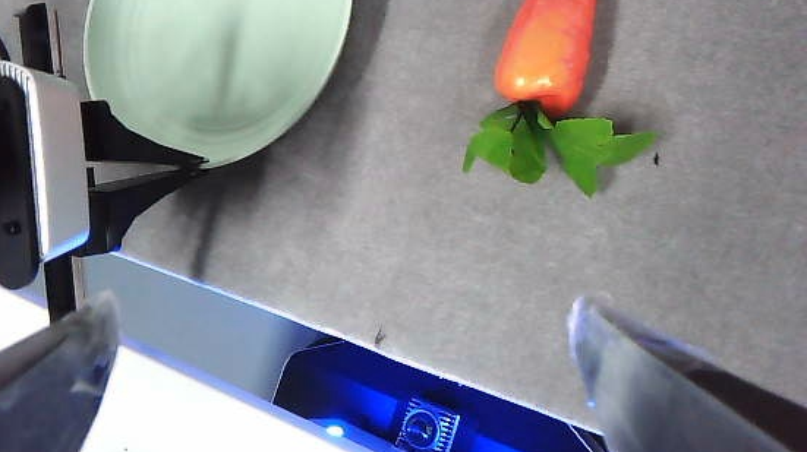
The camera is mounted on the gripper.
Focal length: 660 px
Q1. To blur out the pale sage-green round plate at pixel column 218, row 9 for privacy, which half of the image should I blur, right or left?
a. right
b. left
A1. b. left

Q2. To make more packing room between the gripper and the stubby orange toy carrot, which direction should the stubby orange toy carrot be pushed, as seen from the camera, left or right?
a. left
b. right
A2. b. right

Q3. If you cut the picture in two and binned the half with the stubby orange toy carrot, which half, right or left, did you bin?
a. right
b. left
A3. a. right

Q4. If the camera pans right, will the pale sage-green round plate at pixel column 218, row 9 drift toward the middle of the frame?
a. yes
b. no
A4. b. no

